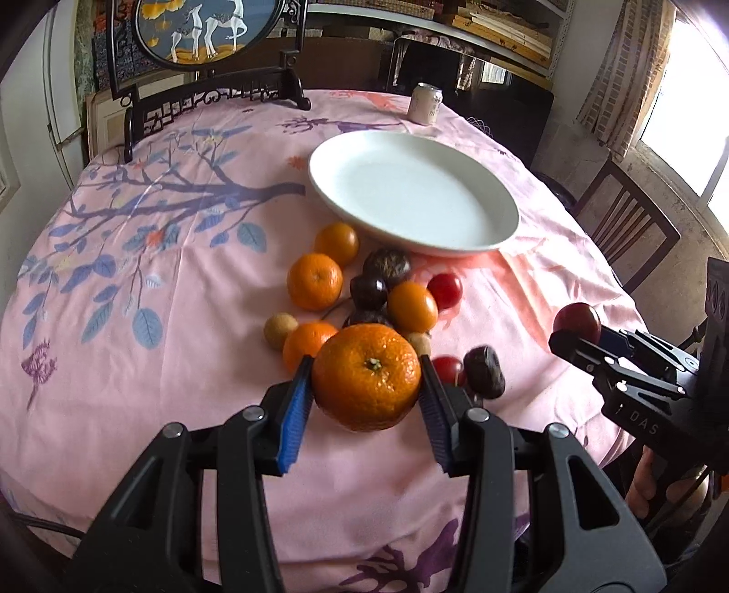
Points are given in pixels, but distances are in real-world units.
Give me the direct distance from the point at <214, 297> to the point at <149, 257>.

Roughly 3.8 inches.

distance camera the point at <357, 286>

Roughly 8.0 inches.

quick check: the point at <581, 396> or the point at <386, 400> closer to cam?

The point at <386, 400>.

depth check: the point at <425, 277> vs the point at <379, 447>, which is farther

The point at <425, 277>.

Quick one: depth of the point at <214, 297>?

Roughly 7.9 inches.

